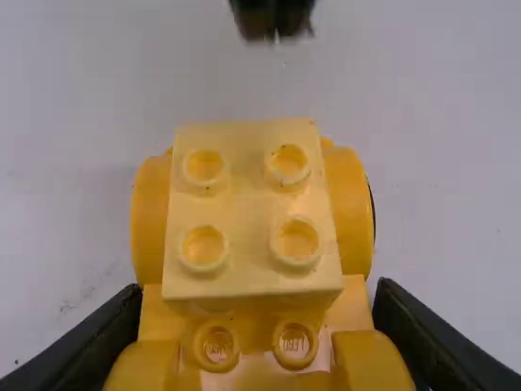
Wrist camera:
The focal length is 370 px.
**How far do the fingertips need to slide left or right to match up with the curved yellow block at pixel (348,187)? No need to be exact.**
Right: 2 cm

